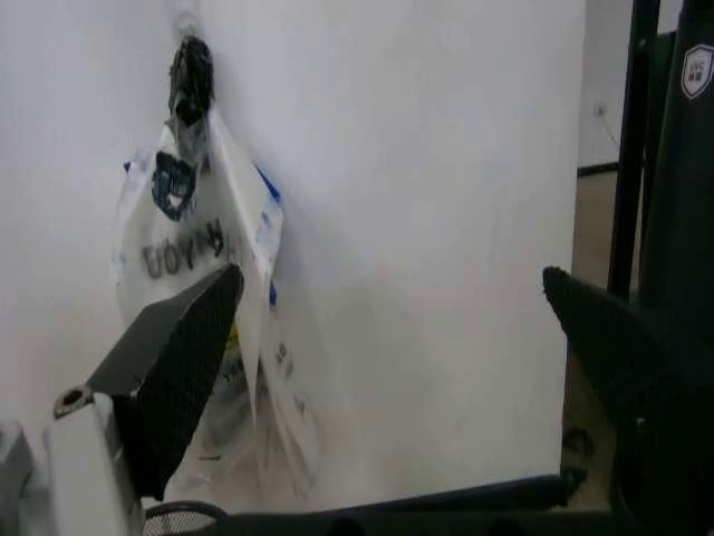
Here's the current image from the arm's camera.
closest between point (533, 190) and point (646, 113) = point (533, 190)
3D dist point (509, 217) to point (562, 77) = 15.3cm
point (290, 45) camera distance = 46.5cm
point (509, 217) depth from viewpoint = 52.6cm
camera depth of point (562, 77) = 48.4cm
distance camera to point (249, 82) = 47.4cm
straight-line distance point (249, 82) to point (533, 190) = 40.9cm
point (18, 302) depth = 53.5cm
